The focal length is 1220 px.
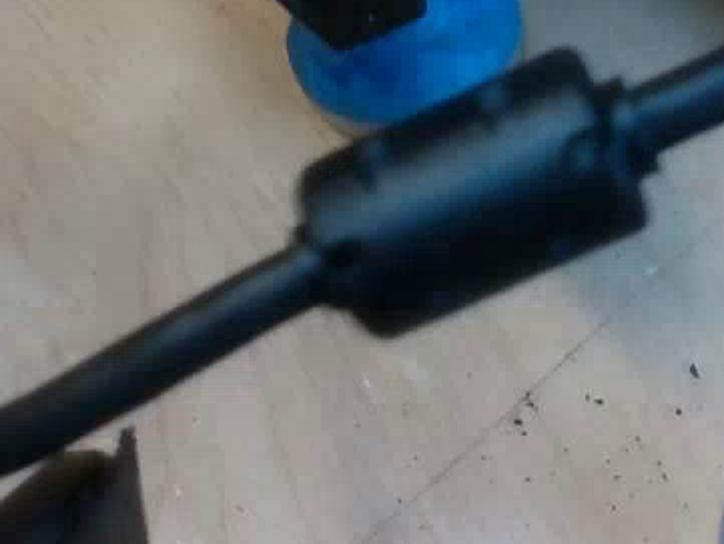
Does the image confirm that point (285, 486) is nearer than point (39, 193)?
Yes

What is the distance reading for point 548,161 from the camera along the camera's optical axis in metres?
0.107

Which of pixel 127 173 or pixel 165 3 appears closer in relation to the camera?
pixel 127 173

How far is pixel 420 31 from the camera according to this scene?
0.813 feet

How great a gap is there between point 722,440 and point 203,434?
9.5cm

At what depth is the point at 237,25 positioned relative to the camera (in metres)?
0.286

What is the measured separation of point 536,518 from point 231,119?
114 millimetres

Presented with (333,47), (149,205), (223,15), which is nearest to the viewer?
(333,47)

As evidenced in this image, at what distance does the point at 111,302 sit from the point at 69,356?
14mm

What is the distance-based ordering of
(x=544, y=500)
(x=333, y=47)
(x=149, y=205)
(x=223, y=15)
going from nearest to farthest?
(x=544, y=500) < (x=333, y=47) < (x=149, y=205) < (x=223, y=15)

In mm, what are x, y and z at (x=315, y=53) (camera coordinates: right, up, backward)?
(-10, 46, -257)

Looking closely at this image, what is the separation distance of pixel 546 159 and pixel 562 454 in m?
0.117

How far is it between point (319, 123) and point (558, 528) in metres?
0.105

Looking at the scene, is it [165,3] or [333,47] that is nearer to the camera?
[333,47]

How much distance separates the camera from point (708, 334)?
0.221 meters

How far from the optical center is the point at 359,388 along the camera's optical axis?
0.755ft

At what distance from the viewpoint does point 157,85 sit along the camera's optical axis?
281mm

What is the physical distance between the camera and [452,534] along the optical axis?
21.1cm

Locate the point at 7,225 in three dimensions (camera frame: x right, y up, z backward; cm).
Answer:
(-7.5, 1.0, -26.8)

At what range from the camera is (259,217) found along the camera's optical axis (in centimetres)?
25.6

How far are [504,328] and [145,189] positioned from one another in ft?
0.281

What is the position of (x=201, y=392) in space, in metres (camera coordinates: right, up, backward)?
(-0.030, -0.023, -0.237)

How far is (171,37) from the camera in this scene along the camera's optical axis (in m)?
0.288
